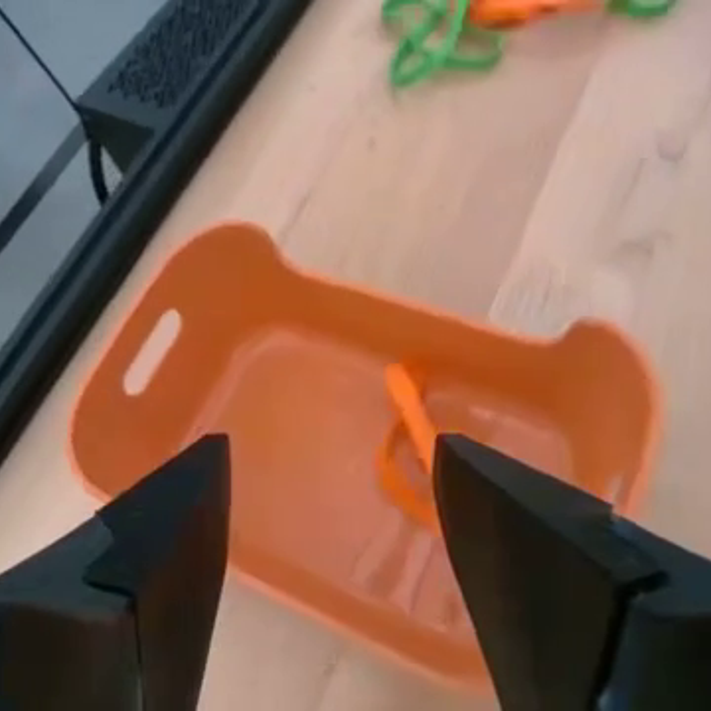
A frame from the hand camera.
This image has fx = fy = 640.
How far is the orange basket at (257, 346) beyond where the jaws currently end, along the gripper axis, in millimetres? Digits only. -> 144
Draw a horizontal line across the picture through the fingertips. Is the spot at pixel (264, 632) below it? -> yes
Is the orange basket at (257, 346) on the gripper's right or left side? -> left
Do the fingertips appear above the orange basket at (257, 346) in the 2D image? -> no
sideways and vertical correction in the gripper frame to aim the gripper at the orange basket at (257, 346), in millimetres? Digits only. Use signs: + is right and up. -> -19, -26
